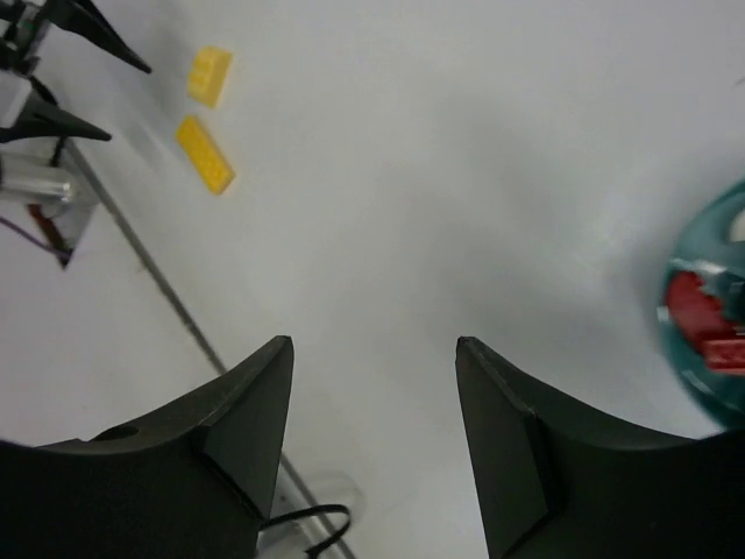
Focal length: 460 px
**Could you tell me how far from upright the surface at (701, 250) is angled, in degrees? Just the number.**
49

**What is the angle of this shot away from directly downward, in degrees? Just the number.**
29

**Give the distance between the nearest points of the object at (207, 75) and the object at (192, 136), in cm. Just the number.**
1.9

